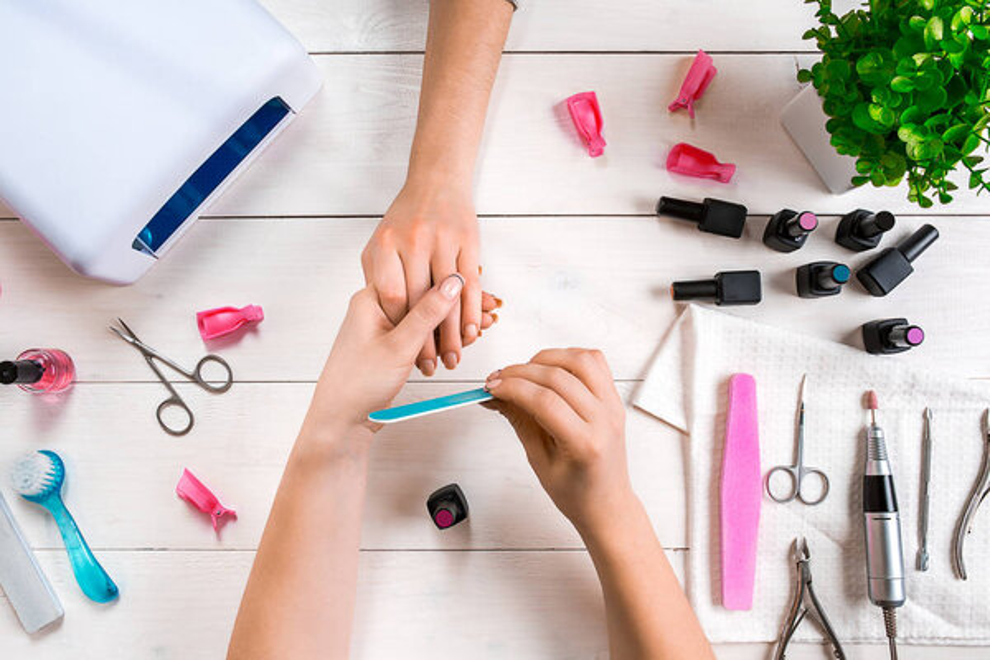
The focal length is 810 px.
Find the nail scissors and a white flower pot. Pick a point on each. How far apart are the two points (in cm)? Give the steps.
Nail scissors: pixel (797, 467), depth ≈ 61.8 cm
White flower pot: pixel (817, 139), depth ≈ 61.9 cm
Difference across the image ≈ 25.1 cm
Depth difference = 61.9 − 61.8 = 0.1 cm
Straight-line distance = √(difference across the image² + depth difference²) = √(25.1² + 0.1²) = 25.1 cm
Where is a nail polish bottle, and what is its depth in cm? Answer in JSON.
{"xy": [721, 289], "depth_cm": 61.6}
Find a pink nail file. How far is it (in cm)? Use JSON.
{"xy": [740, 494], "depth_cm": 61.2}
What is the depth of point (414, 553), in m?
0.620
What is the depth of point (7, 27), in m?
0.540
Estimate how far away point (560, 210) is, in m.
0.640
